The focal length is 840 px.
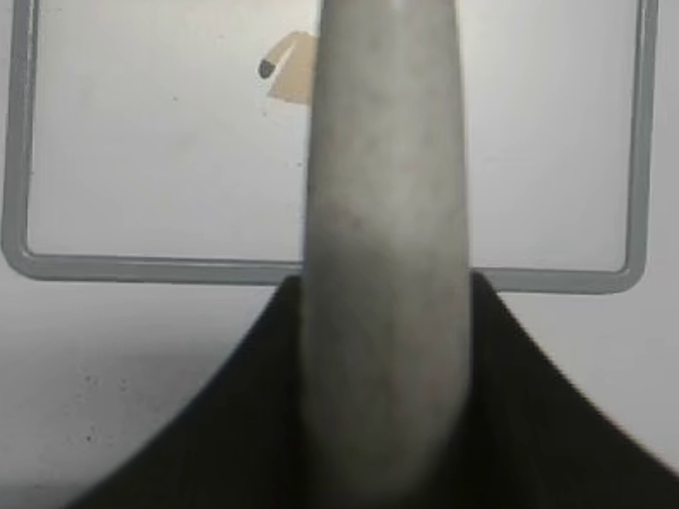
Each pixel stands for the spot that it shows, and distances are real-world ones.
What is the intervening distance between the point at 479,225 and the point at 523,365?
21.1 centimetres

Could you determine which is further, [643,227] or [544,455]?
[643,227]

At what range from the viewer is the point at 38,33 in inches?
11.16

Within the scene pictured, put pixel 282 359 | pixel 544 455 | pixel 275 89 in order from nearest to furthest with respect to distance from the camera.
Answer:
pixel 544 455 < pixel 282 359 < pixel 275 89

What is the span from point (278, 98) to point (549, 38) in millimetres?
100

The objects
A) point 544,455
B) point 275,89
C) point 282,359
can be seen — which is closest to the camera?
point 544,455

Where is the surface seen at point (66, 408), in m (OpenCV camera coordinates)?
(-0.092, 0.051, 0.300)

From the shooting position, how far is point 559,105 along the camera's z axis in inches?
11.74

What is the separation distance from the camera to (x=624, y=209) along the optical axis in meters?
0.304

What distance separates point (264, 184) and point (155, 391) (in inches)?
3.17

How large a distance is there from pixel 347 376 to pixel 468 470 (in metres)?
0.017

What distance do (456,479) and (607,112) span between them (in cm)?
23.7

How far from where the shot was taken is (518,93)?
0.973 feet

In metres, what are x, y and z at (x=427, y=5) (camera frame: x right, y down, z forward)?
(0.009, -0.026, 0.087)

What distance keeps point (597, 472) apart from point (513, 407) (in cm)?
1.3

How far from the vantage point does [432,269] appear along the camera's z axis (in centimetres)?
8.8

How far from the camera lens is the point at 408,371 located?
8.8cm

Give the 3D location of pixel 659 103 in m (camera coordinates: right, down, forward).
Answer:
(0.119, -0.056, 0.303)

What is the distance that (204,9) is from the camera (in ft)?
0.936

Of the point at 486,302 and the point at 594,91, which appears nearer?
the point at 486,302

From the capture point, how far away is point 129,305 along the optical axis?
0.298 metres

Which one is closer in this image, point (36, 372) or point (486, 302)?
point (486, 302)

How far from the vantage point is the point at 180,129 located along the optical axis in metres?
0.289
